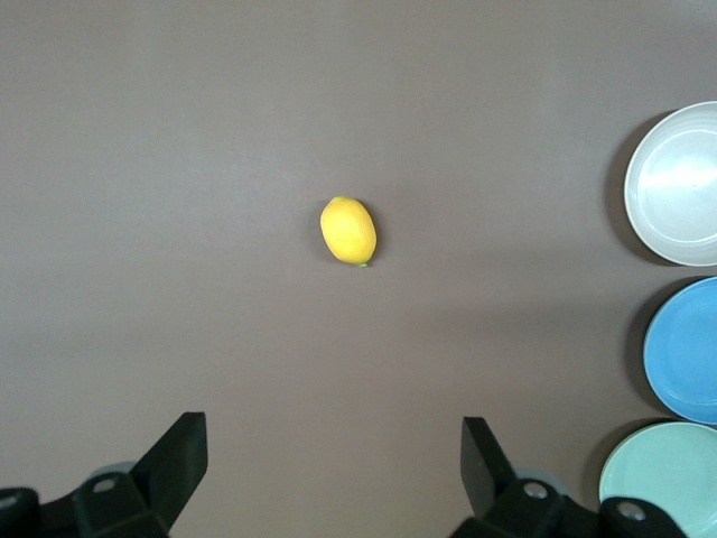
How wide do my fingers need to spread to hold the lemon at (347, 224)?
[A] 2.5 in [B] 4.8 in [C] 9.2 in [D] 17.6 in
[A]
Find the distance between the lemon at (347, 224) and the camera.
[A] 41.7 in [B] 84.4 in [C] 20.6 in
[C]
